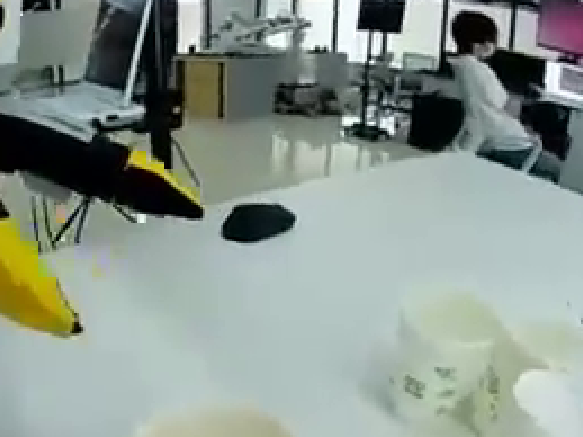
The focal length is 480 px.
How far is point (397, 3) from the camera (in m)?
3.746
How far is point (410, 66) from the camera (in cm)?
465.4
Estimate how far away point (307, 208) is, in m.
0.695
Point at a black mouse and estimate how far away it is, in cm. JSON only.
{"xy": [248, 224], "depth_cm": 59.7}
